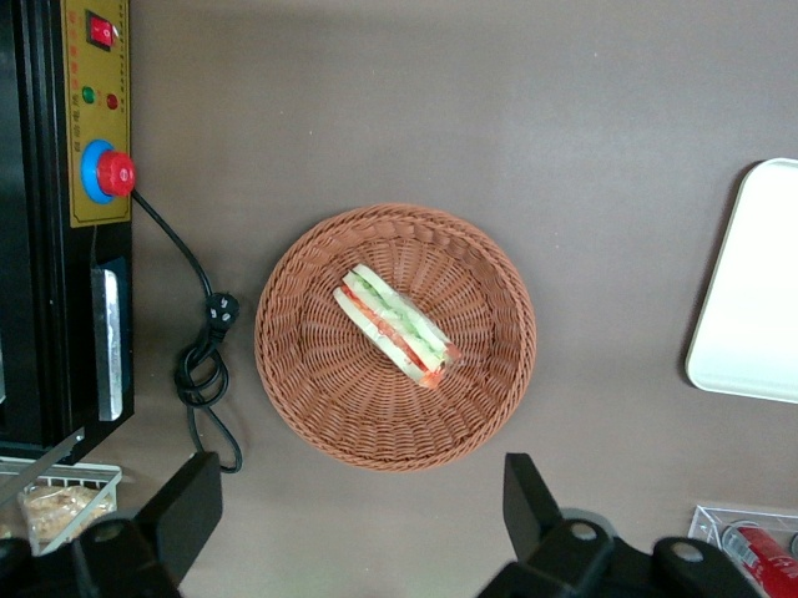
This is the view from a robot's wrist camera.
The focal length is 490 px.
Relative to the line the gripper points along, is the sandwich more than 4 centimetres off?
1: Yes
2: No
2: No
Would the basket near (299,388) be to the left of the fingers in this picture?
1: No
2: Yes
2: Yes
